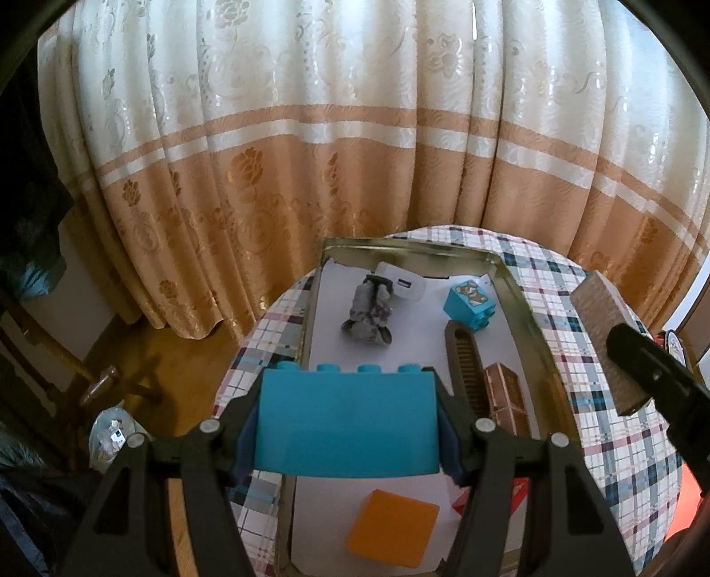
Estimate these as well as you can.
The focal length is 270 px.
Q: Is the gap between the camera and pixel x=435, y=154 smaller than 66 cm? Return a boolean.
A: true
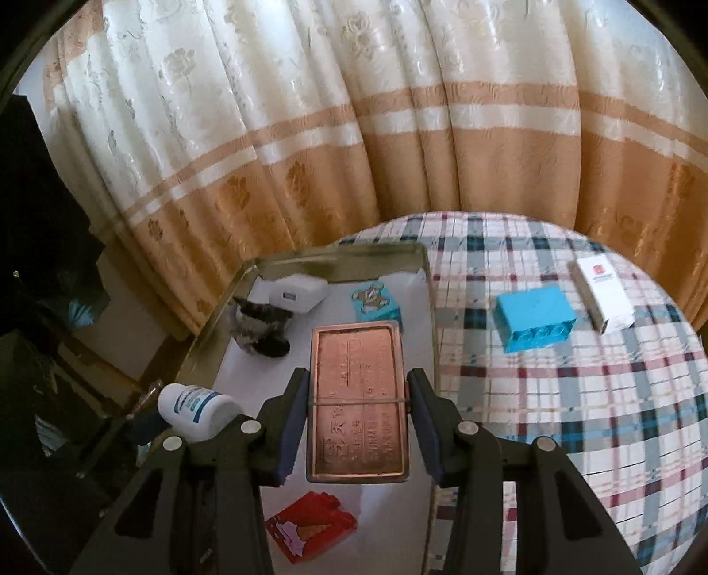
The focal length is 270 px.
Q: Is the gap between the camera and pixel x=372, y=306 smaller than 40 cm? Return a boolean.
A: true
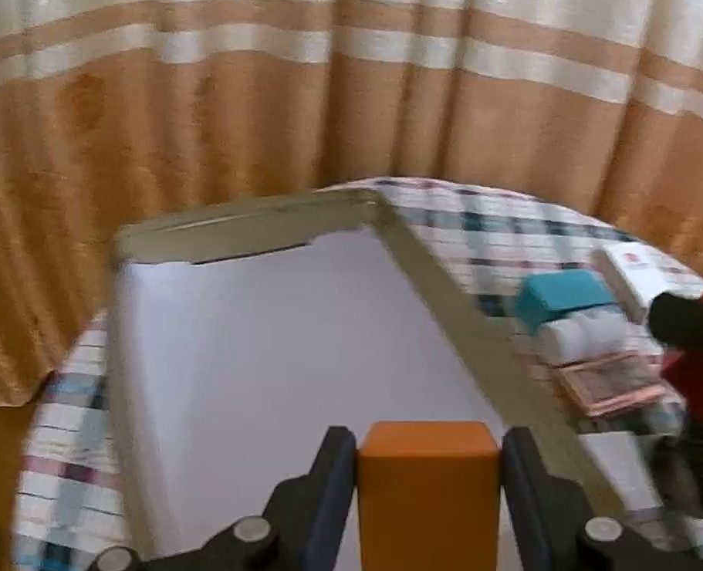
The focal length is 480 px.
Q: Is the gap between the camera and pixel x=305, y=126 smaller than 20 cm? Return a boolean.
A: false
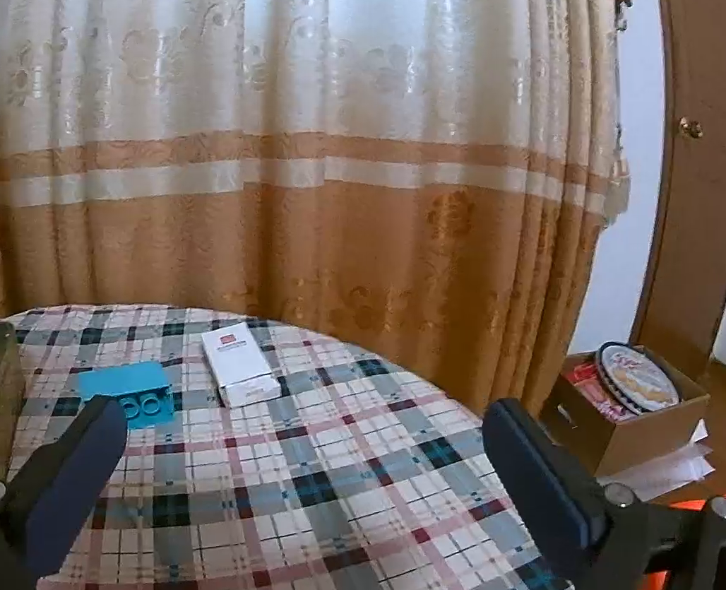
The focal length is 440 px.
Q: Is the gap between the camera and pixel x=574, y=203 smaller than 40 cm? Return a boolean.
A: false
